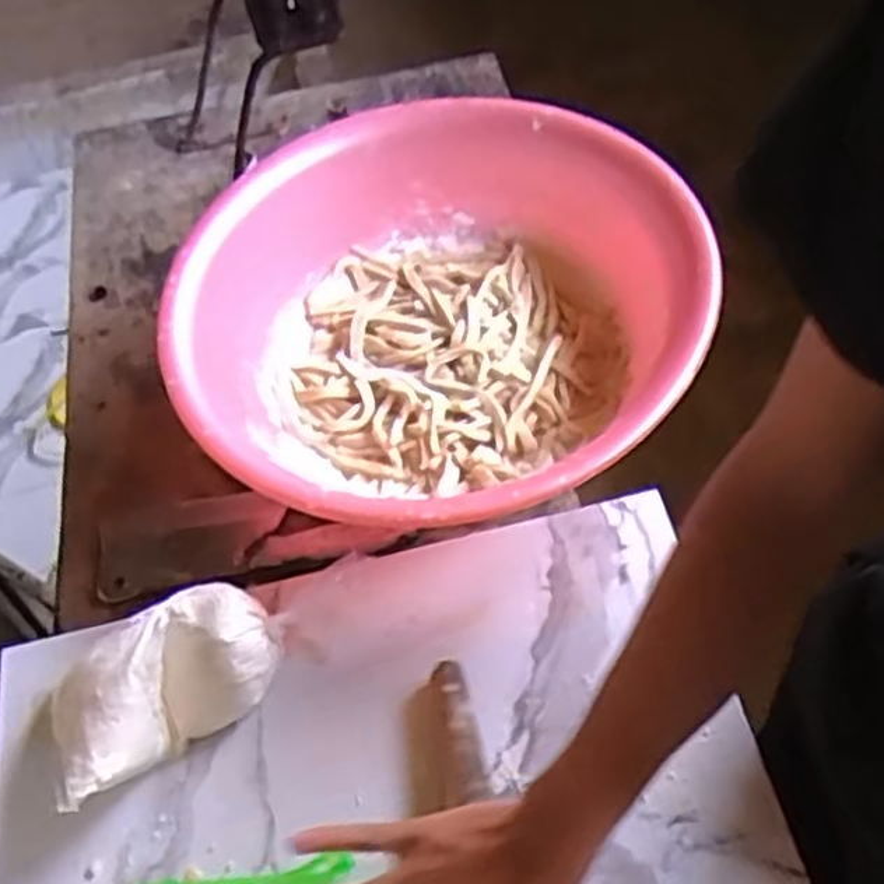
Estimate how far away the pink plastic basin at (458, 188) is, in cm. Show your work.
Opposite edges: (155, 321), (721, 318)
True size ≈ 45.2 cm
Size in the image = √((721 − 155)² + (321 − 318)²) = 566 px
Focal length ≈ 950 px
Depth = focal length × true size ÷ size in the image = 950 × 45.2 ÷ 566 = 75.9 cm
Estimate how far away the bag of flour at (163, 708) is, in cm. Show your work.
Opposite edges: (55, 745), (278, 621)
True size ≈ 16.7 cm
Size in the image = √((278 − 55)² + (745 − 621)²) = 255 px
Depth = focal length × true size ÷ size in the image = 950 × 16.7 ÷ 255 = 62.2 cm
